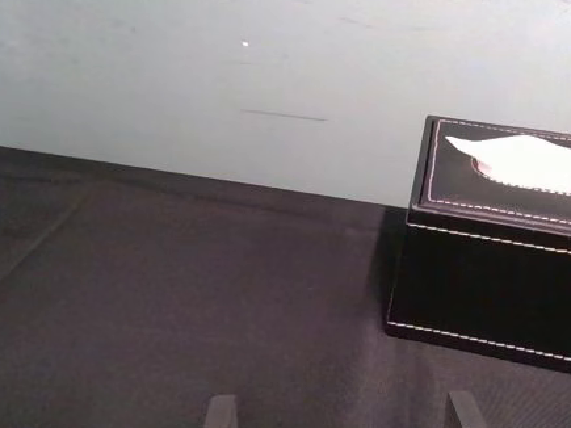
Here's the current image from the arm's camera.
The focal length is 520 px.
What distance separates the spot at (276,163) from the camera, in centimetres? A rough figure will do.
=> roughly 76 cm
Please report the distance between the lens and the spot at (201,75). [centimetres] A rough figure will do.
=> roughly 71 cm
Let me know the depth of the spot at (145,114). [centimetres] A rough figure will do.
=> roughly 77 cm
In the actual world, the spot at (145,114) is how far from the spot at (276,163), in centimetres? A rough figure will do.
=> roughly 21 cm
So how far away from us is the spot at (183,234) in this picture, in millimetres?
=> roughly 402 mm
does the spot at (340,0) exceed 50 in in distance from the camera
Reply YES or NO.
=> NO
